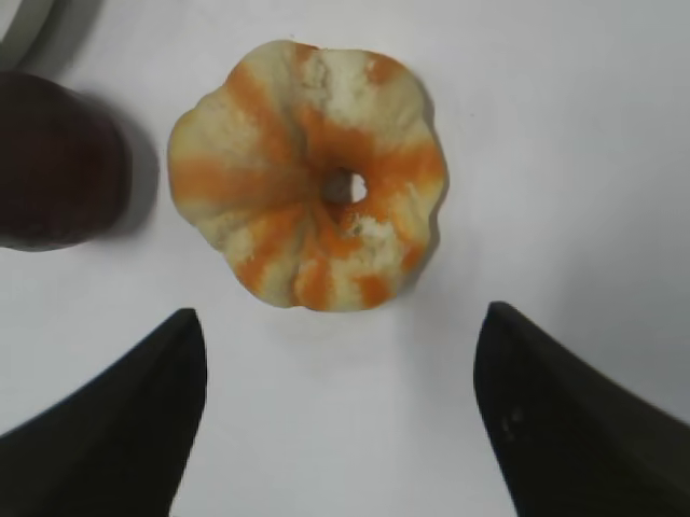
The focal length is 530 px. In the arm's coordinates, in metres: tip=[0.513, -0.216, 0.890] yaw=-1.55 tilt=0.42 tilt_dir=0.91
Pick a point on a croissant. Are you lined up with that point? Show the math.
Croissant: pixel (307, 178)
Where the gripper would land: (408, 272)
Offset right in the picture ≈ -0.035 m
Offset up in the picture ≈ 0.036 m
Picture right, in the arm's axes = (cos(yaw), sin(yaw)) = (cos(-1.55), sin(-1.55)) = (0.021, -1.000)
Picture up, in the arm's axes = (-sin(yaw), cos(yaw)) = (1.000, 0.021)
Move = offset right × picture right + offset up × picture up = -0.035 × (0.021, -1.000) + 0.036 × (1.000, 0.021) = (0.035, 0.036) m
Target = tip + move = (0.513, -0.216) + (0.035, 0.036) = (0.548, -0.180) m
Distance to move = √(0.035² + 0.036²) = 0.050 m
Lined up (within 0.02 m)? 0.050 ≥ 0.02, so no
